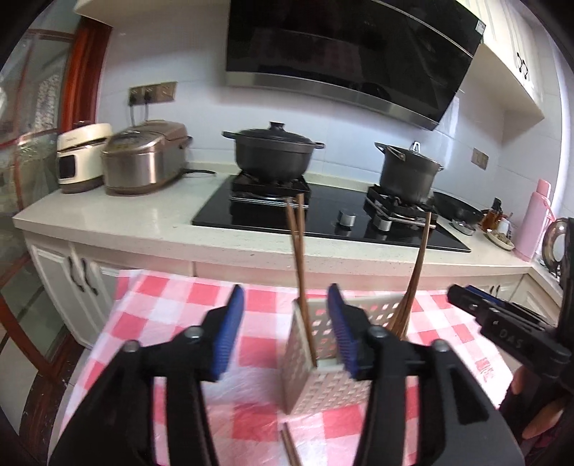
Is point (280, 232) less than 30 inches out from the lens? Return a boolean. True
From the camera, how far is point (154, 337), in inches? It's roughly 11.2 inches from the lens.
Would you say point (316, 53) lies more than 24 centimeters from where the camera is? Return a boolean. True
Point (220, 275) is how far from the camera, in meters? The depth is 0.432 meters.
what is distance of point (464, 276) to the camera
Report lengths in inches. Somewhere near 19.1 inches.
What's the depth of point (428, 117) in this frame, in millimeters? 709 millimeters.
